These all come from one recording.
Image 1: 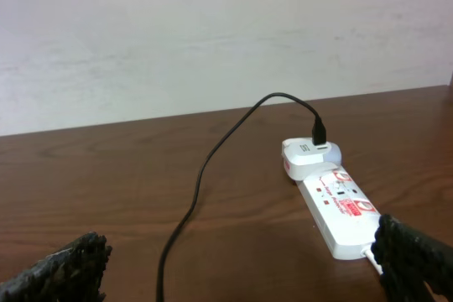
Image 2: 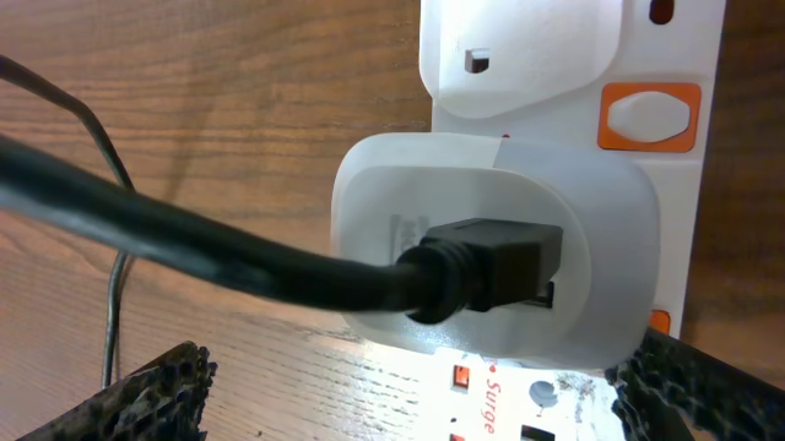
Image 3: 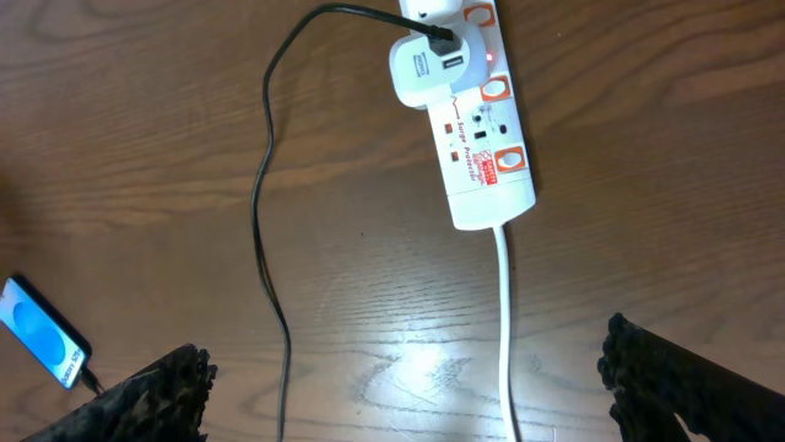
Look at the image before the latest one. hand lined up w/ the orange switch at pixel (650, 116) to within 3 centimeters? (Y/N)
N.
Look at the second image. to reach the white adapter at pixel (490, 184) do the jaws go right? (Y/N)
Y.
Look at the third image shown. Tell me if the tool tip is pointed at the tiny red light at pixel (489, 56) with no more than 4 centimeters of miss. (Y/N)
N.
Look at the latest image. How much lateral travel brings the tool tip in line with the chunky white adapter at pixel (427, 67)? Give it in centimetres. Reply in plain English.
About 2.5 centimeters to the right, I think.
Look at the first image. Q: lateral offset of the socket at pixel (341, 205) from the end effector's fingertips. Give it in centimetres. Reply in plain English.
12.1 centimeters to the right, approximately.
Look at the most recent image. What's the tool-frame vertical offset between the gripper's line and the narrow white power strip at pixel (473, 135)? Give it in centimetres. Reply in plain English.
I'd say 0.3 centimeters up.
